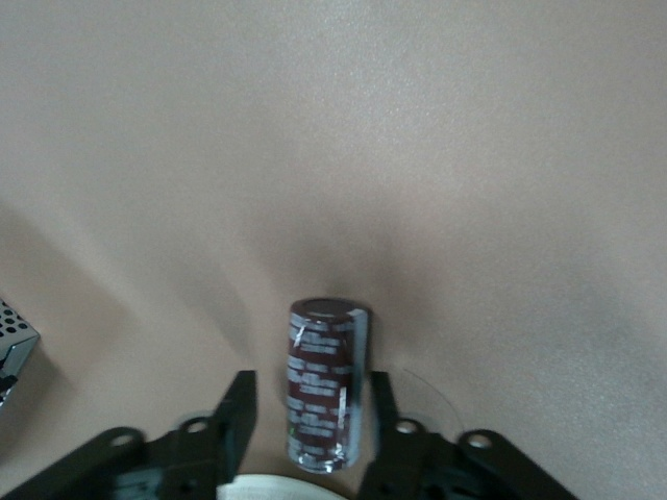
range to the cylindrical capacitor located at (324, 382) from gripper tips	1 in.
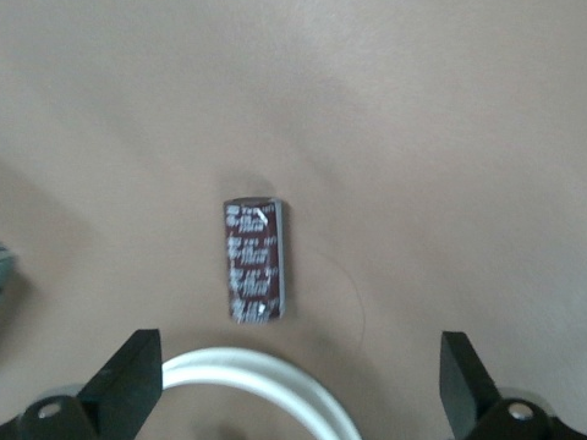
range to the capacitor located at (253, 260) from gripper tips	3 in.
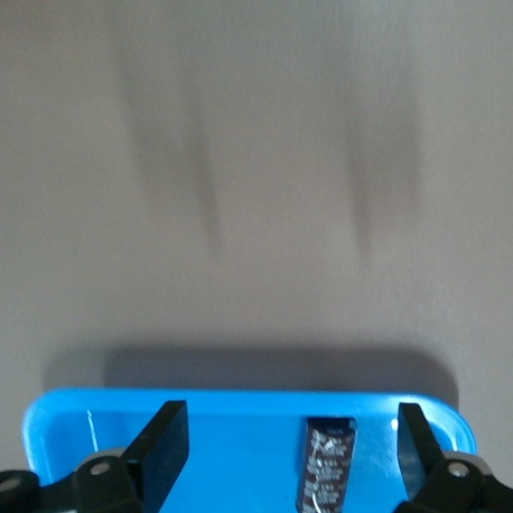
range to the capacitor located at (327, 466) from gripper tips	4 in.
